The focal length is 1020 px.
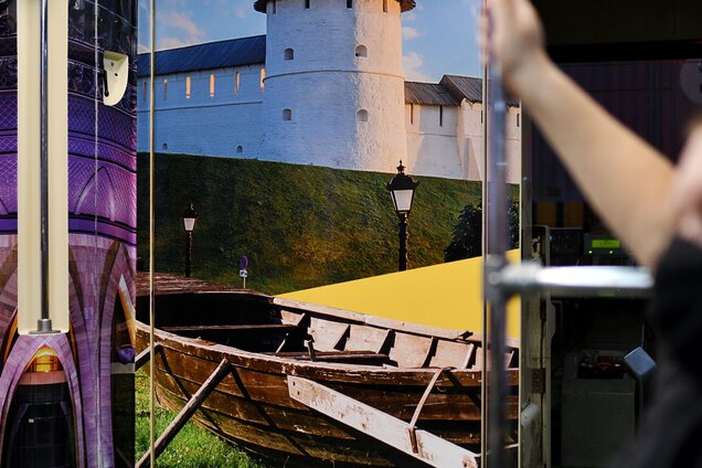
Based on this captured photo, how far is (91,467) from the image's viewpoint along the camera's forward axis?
372cm

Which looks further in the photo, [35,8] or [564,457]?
[564,457]

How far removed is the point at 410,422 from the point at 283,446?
20.0 inches

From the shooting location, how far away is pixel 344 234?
3772 millimetres

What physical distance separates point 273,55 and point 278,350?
1.10m

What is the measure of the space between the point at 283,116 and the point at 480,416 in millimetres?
1320

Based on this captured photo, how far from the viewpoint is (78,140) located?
367 cm

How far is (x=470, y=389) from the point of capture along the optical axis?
362cm

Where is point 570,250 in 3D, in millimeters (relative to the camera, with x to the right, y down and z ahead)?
(1031, 75, 4760)

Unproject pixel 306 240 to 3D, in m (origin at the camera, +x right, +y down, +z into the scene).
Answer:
(-0.16, 0.02, 3.82)

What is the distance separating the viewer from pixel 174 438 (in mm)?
3956

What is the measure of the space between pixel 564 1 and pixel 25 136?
2.92 metres

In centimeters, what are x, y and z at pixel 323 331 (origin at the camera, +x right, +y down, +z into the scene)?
(-10, 36, 378)

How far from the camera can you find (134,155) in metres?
3.95

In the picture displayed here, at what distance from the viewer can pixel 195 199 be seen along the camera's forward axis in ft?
12.9

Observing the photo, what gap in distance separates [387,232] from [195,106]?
34.8 inches

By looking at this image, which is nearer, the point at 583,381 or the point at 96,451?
the point at 96,451

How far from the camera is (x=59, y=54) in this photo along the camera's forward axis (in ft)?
11.4

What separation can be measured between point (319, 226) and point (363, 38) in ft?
2.34

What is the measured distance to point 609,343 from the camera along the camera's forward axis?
4.92 meters

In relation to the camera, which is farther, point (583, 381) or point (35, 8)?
point (583, 381)
